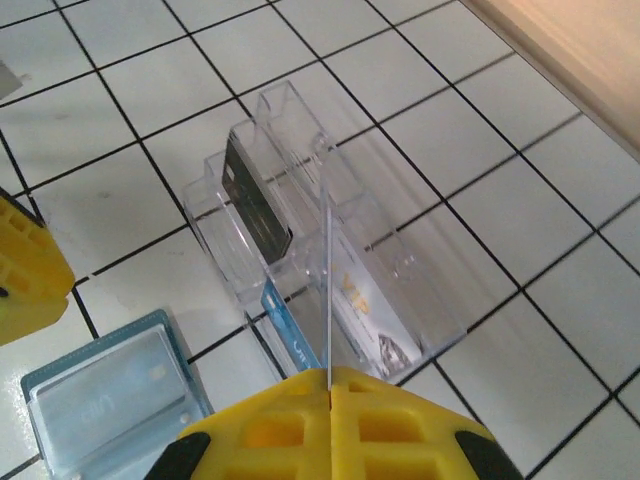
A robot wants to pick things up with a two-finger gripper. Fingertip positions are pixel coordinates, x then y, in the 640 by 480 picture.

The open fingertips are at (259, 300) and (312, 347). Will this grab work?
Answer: No

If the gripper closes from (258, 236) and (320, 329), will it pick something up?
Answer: No

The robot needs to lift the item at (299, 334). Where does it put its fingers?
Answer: [[267, 335], [305, 314]]

